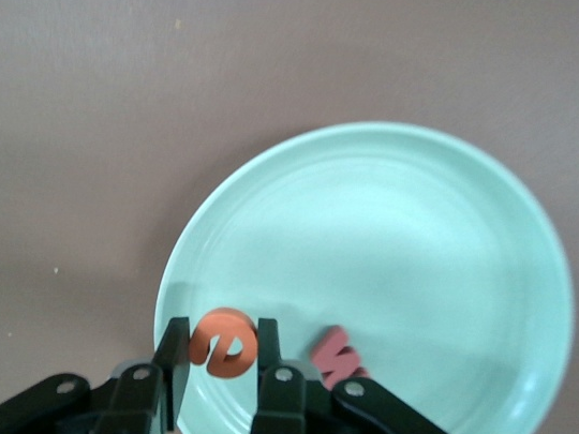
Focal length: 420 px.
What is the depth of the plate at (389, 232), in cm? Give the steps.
Physical size ≈ 18.6 cm
Opposite edges: (203, 204), (572, 329)
Apparent size = √((572 - 203)² + (329 - 204)²) = 390 px
Distance = focal length × physical size / apparent size = 420 × 18.6 / 390 = 20.0 cm
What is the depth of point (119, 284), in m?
0.21
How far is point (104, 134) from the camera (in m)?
0.21
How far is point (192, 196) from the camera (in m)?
0.21
